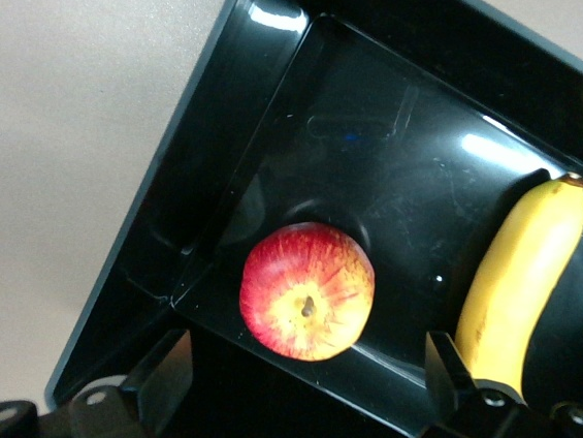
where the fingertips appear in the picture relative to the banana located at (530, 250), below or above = below
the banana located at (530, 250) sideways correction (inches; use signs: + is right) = 4.6
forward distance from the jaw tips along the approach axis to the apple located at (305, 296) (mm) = 38
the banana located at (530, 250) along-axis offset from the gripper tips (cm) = 5.6
